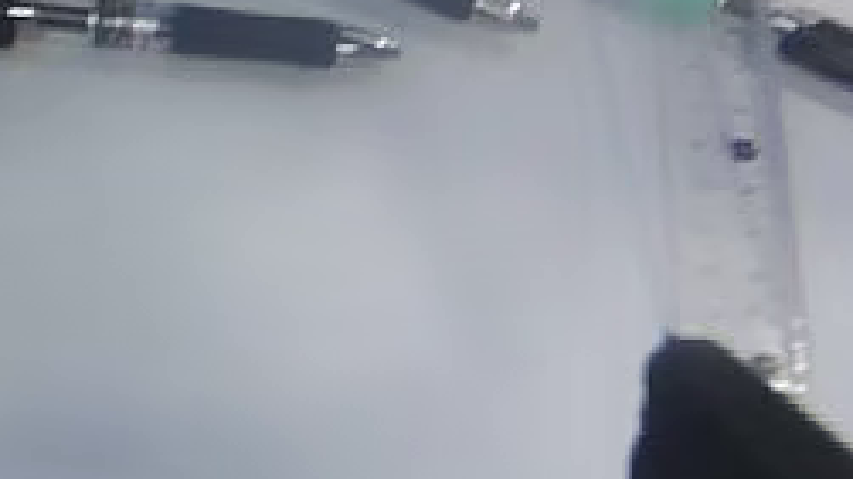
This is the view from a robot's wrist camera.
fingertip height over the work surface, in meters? 0.216 m
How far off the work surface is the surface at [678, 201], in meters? 0.000 m
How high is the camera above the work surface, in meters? 0.335 m
